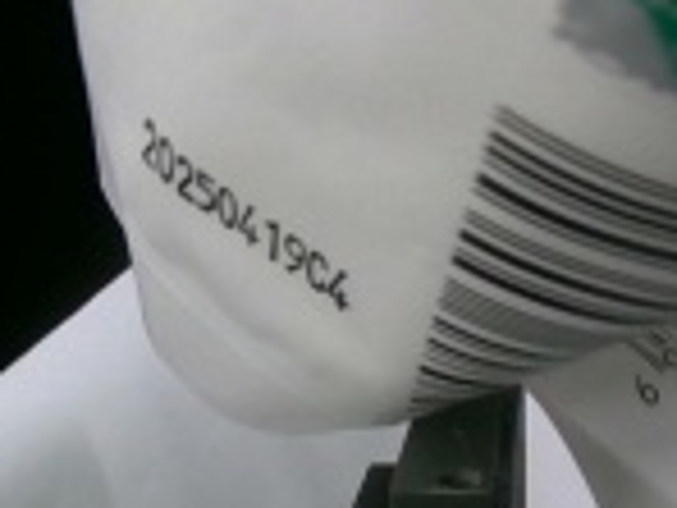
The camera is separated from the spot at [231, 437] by 29.4 centimeters.
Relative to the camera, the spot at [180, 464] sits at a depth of 29.9 centimeters.
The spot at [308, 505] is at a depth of 24.9 centimeters.
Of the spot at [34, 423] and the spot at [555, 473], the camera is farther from the spot at [34, 423].
